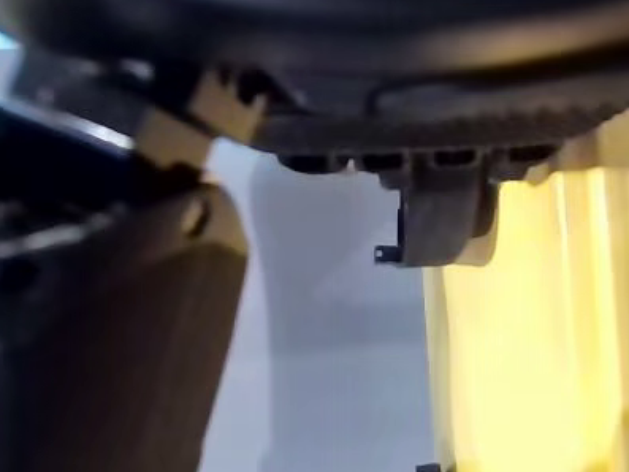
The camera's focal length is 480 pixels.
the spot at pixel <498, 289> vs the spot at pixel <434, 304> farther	the spot at pixel <434, 304>
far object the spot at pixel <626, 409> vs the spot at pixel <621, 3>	the spot at pixel <626, 409>
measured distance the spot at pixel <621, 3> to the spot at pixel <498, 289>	15.2 centimetres
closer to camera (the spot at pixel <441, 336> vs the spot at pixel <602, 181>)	the spot at pixel <602, 181>
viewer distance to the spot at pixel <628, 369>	11.0 centimetres
